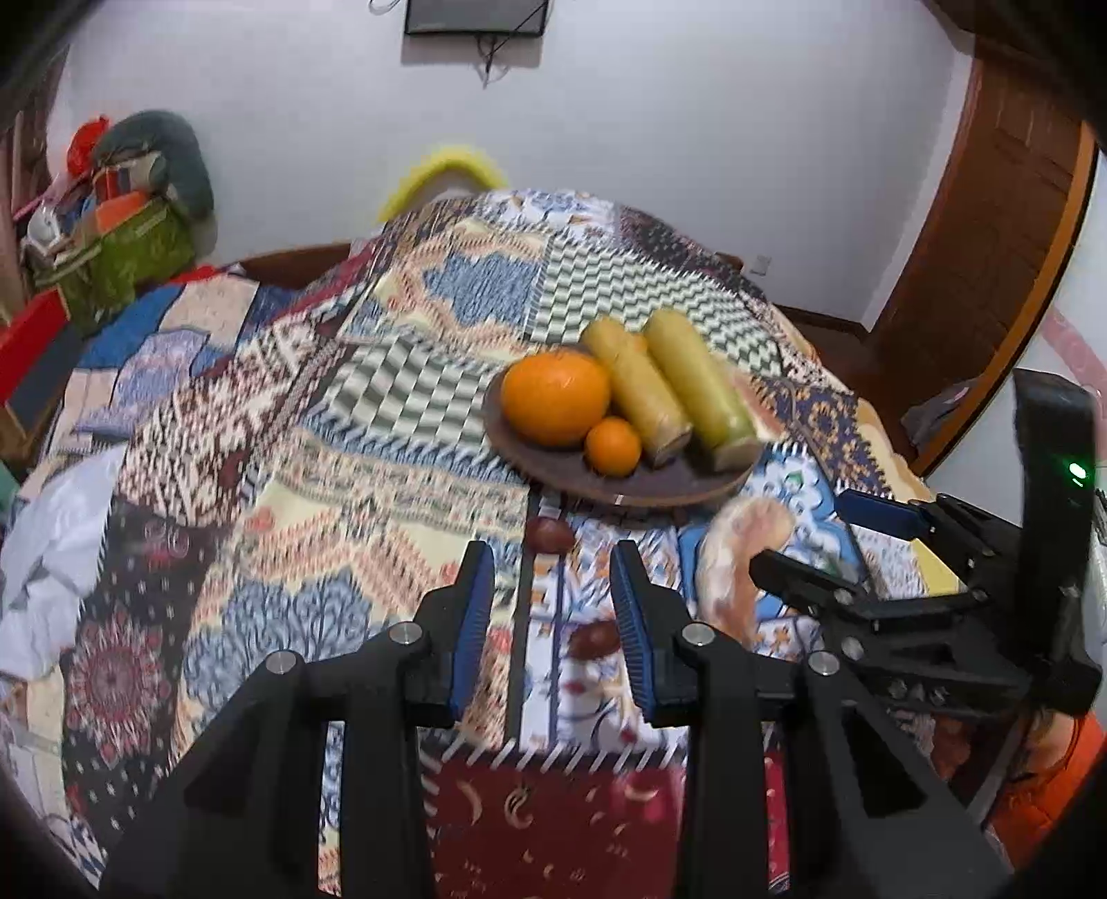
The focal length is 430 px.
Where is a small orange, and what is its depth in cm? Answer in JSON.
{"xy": [614, 447], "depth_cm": 23.8}
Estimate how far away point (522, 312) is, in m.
0.398
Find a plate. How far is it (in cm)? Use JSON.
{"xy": [553, 478], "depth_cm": 23.1}
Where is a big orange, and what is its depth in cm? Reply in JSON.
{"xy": [555, 396], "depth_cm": 24.3}
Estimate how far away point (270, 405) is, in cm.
24.7
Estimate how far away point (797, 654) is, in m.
0.180
